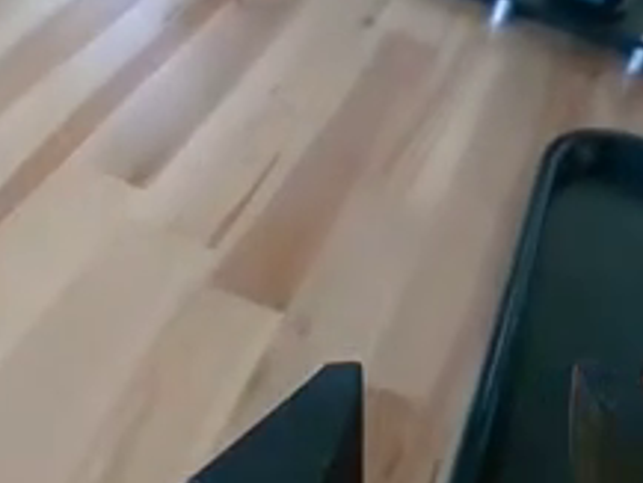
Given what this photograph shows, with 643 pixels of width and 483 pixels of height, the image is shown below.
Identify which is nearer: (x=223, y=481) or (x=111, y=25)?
(x=223, y=481)

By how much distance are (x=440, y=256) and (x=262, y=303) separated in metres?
0.103

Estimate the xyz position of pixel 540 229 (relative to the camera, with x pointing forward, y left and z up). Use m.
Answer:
(0.511, -0.119, 0.006)

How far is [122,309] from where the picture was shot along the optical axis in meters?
0.426

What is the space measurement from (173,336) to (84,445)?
6.6cm

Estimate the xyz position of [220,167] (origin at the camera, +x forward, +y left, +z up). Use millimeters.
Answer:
(512, 52, 39)

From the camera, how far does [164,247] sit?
18.11 inches

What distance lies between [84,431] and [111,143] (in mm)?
182

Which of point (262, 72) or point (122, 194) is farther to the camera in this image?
point (262, 72)

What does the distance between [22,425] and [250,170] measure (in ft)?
0.637

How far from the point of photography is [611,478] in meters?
0.089

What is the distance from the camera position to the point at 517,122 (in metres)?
0.607

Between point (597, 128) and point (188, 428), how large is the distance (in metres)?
0.325

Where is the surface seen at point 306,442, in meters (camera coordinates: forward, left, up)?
(0.082, 0.001, -0.017)

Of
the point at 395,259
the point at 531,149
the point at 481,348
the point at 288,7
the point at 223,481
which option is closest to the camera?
the point at 223,481

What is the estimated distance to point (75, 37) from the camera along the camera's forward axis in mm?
574

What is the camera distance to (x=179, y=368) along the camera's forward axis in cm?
40.8

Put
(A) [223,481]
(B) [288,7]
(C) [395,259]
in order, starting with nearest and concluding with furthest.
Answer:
1. (A) [223,481]
2. (C) [395,259]
3. (B) [288,7]

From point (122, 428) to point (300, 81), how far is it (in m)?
0.278

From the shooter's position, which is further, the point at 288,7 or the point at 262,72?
the point at 288,7

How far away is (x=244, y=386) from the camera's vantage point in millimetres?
408

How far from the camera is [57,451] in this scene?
1.204ft

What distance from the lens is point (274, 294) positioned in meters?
0.450
